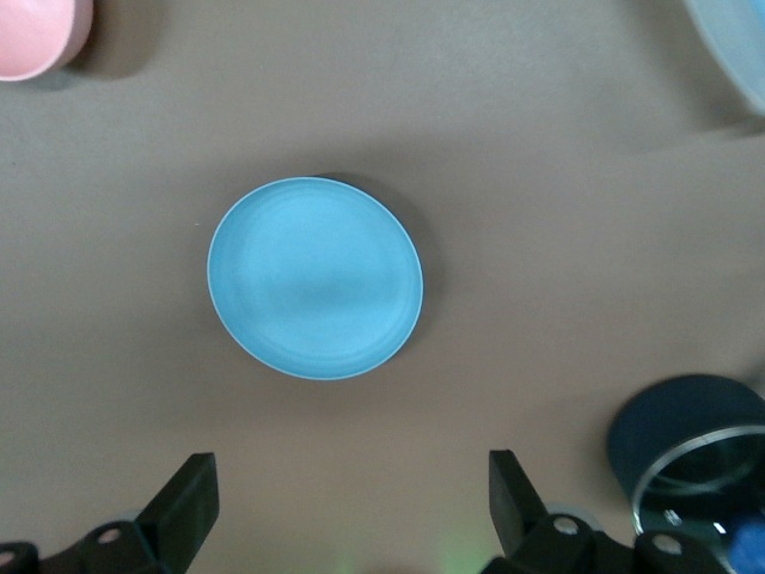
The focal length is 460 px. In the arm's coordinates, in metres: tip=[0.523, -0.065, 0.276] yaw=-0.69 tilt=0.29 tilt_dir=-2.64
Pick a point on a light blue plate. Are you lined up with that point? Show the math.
Light blue plate: pixel (314, 274)
Where the gripper would land: (403, 240)
Gap right in the picture: about -0.085 m
Gap up in the picture: about -0.037 m
Picture right, in the arm's axes = (cos(yaw), sin(yaw)) = (cos(-0.69), sin(-0.69)) = (0.771, -0.637)
Picture up, in the arm's axes = (-sin(yaw), cos(yaw)) = (0.637, 0.771)
Move = gap right * picture right + gap up * picture up = -0.085 * (0.771, -0.637) + (-0.037) * (0.637, 0.771) = (-0.089, 0.026) m
Goal = tip + move = (0.523, -0.065) + (-0.089, 0.026) = (0.434, -0.039) m
Distance to move = sqrt((-0.089)^2 + 0.026^2) = 0.093 m
Lined up (within 0.02 m)? 0.093 >= 0.02, so no
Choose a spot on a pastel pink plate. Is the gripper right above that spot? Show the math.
Pastel pink plate: pixel (43, 32)
Where the gripper would land: (403, 240)
Gap right in the picture: about -0.295 m
Gap up in the picture: about 0.173 m
Picture right, in the arm's axes = (cos(yaw), sin(yaw)) = (cos(-0.69), sin(-0.69)) = (0.771, -0.637)
Picture up, in the arm's axes = (-sin(yaw), cos(yaw)) = (0.637, 0.771)
Move = gap right * picture right + gap up * picture up = -0.295 * (0.771, -0.637) + 0.173 * (0.637, 0.771) = (-0.117, 0.321) m
Goal = tip + move = (0.523, -0.065) + (-0.117, 0.321) = (0.406, 0.256) m
Distance to move = sqrt((-0.117)^2 + 0.321^2) = 0.342 m
Lined up (within 0.02 m)? 0.342 >= 0.02, so no
